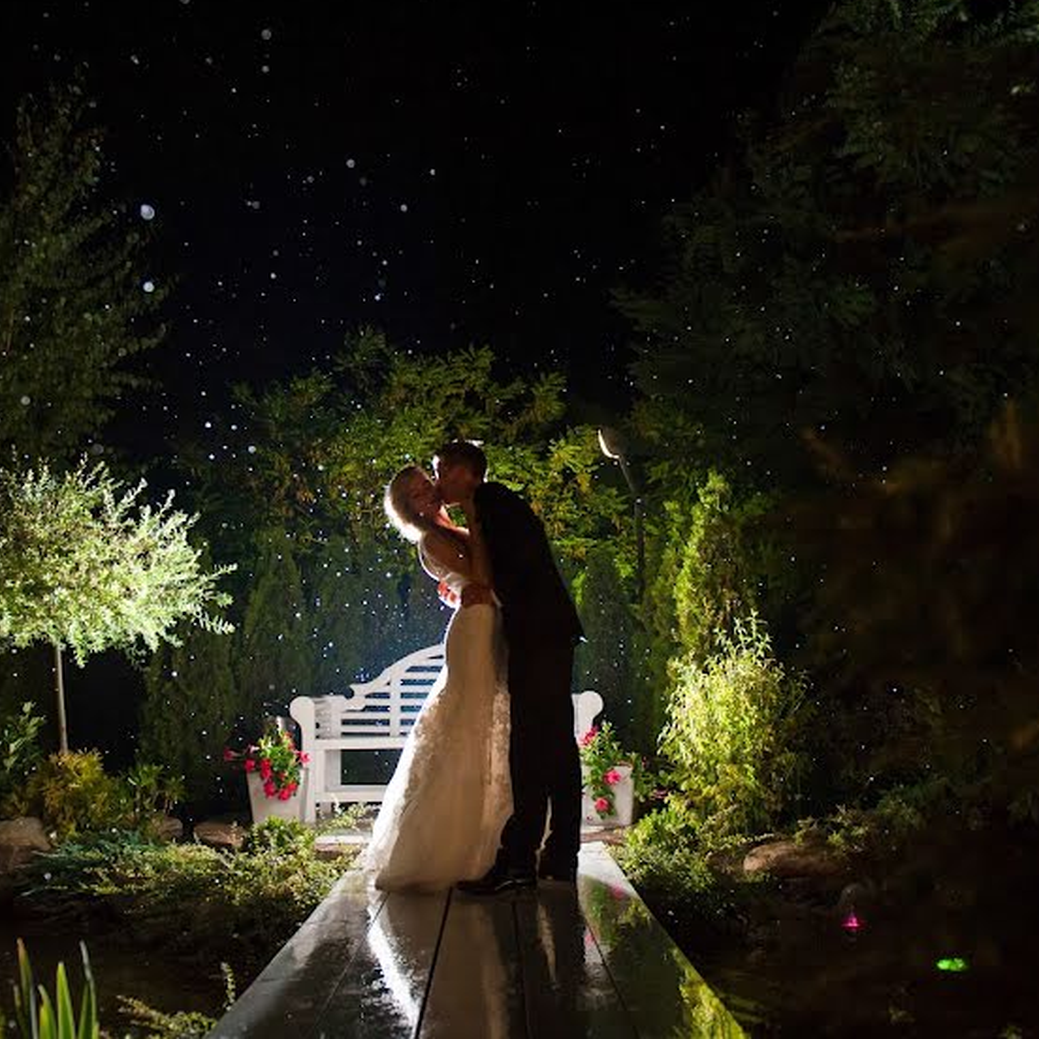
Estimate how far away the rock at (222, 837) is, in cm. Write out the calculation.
Opposite edges: (192, 832), (245, 838)
Physical size ~ 39.6 cm
Size in the image = sqrt((245 - 192)**2 + (838 - 832)**2) = 53 px
Focal length ~ 1370 px
Distance = focal length * physical size / size in the image = 1370 * 39.6 / 53 = 1023.6 cm
